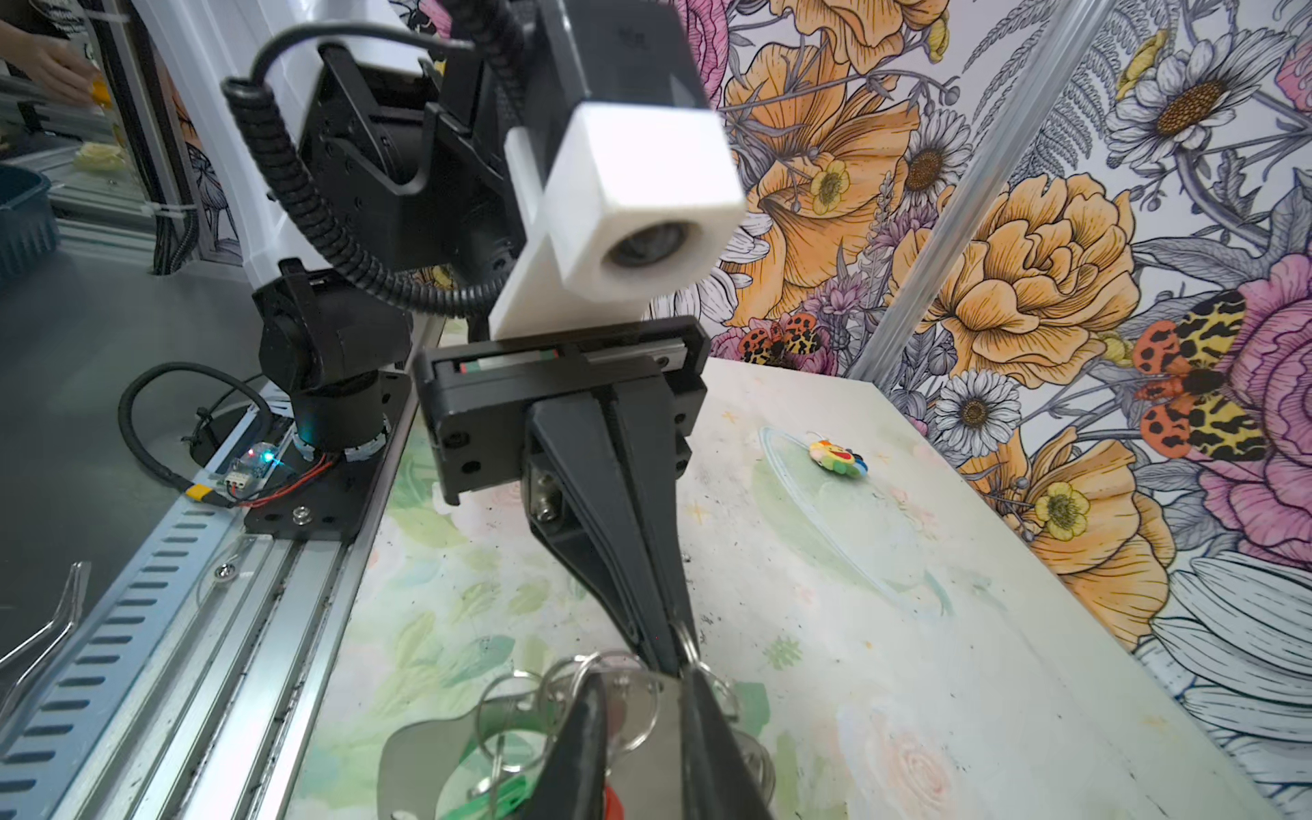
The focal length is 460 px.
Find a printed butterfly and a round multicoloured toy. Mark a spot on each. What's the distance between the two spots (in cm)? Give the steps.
Printed butterfly: at (790, 337), depth ≈ 79.8 cm
Round multicoloured toy: at (831, 456), depth ≈ 55.9 cm
Offset in the image plane ≈ 18.5 cm
Depth offset = 79.8 - 55.9 = 23.9 cm
Straight-line distance = √(offset in the image plane² + depth offset²) = √(18.5² + 23.9²) = 30.2 cm
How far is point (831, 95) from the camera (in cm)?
59.0
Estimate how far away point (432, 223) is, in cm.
20.2
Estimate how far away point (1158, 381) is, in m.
0.491
